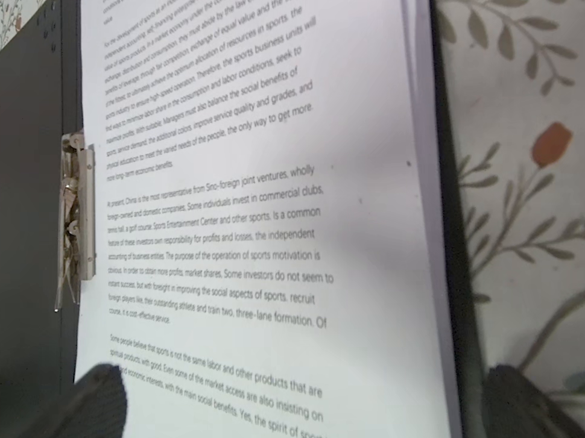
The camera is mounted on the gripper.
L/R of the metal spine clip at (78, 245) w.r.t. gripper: left
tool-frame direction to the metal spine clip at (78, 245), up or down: down
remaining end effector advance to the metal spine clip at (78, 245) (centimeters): 13
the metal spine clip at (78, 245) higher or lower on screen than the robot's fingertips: higher
